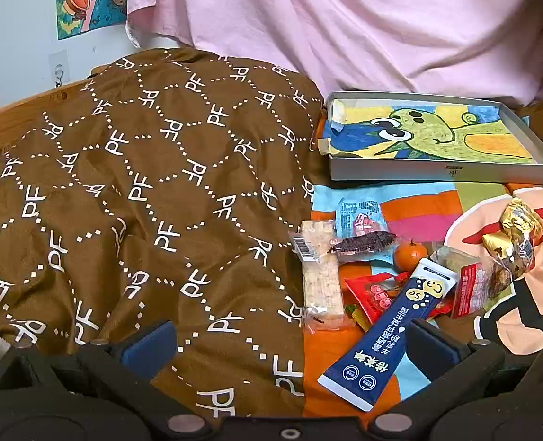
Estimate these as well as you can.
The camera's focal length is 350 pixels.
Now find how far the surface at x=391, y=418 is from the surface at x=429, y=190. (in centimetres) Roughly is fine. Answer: They're about 43 cm apart.
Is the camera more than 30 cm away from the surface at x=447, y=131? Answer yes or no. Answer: yes
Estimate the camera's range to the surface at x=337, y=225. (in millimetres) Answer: It's about 403 mm away.
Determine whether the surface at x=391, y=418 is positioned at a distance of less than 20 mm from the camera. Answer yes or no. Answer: no
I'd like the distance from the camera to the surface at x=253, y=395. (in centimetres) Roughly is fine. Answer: Around 22 cm.
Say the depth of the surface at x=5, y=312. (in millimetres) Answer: 211 mm, roughly.
